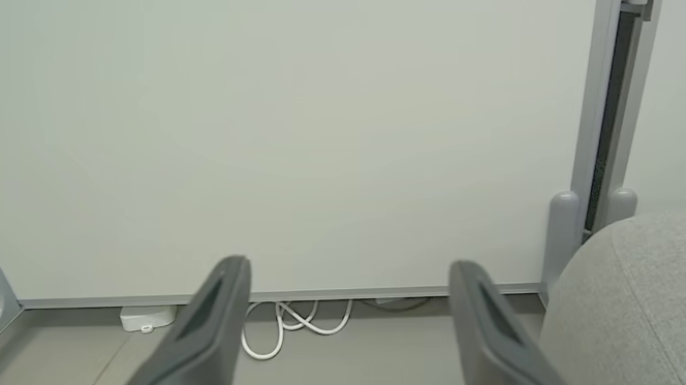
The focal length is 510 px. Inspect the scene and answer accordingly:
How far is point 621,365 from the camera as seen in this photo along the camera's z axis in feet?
1.09

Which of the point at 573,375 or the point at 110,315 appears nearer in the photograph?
the point at 573,375

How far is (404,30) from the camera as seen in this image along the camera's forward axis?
25.40 inches

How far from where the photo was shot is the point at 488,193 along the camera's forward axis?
2.399 feet

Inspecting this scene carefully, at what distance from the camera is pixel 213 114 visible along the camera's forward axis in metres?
0.71

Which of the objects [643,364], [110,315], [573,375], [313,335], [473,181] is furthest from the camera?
[110,315]

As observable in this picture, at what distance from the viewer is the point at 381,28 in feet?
2.12

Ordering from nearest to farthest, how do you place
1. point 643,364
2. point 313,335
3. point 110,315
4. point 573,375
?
point 643,364 < point 573,375 < point 313,335 < point 110,315

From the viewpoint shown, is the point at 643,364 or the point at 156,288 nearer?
the point at 643,364

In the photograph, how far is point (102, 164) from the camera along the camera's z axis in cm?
76.2

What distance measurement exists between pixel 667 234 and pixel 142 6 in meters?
0.64

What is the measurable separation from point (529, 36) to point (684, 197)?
337 mm

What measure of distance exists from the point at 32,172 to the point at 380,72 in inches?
21.44

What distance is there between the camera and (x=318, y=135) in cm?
71.3

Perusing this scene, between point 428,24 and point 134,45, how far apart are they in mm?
377

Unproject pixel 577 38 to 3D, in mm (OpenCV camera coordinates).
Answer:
(286, -188, 631)

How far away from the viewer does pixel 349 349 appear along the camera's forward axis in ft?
2.65

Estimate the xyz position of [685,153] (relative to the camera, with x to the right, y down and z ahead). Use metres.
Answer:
(0.467, -0.054, 0.681)

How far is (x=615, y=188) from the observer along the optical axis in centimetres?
71.4

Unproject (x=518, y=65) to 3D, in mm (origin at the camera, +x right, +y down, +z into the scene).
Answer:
(220, -159, 651)

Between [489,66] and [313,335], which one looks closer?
[489,66]

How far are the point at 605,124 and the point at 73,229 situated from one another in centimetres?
81.5

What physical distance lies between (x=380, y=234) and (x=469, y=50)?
0.29 m
